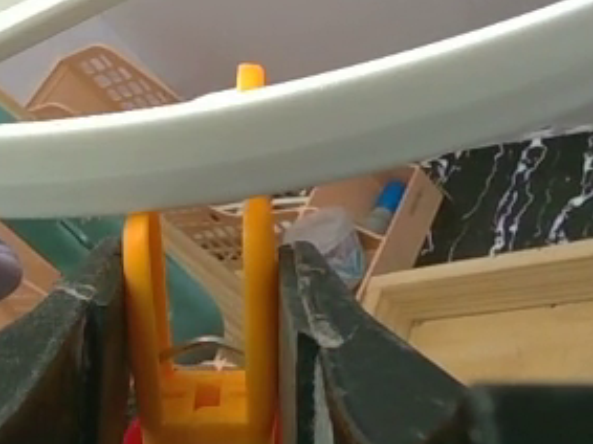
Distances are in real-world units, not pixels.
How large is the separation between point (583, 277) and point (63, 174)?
1.847 feet

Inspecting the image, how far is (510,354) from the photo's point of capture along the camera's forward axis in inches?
26.32

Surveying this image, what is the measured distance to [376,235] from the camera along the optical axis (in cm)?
79.6

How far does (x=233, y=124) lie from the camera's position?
4.92 inches

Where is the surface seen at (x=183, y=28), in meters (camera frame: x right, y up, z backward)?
(-0.119, 0.203, -0.934)

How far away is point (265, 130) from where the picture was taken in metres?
0.126

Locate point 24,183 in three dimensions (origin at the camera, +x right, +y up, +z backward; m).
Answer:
(-0.039, 0.006, -0.127)

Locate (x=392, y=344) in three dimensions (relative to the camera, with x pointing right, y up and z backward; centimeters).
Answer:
(1.0, -1.3, -9.8)

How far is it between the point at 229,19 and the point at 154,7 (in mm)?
94

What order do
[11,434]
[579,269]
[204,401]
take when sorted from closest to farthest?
[11,434] < [204,401] < [579,269]

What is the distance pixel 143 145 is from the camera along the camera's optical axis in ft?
0.409

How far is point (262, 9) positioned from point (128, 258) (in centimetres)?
75.8

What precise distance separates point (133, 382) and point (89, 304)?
30mm

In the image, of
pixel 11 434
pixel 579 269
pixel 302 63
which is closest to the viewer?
pixel 11 434

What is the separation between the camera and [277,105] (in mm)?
126

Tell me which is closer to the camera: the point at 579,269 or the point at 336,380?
the point at 336,380

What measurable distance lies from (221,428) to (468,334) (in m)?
0.585

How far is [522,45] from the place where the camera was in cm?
12.2

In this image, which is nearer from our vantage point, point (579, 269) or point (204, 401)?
point (204, 401)

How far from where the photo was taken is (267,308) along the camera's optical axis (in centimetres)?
13.2

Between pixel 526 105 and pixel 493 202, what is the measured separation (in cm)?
68.5

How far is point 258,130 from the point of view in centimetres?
12.6
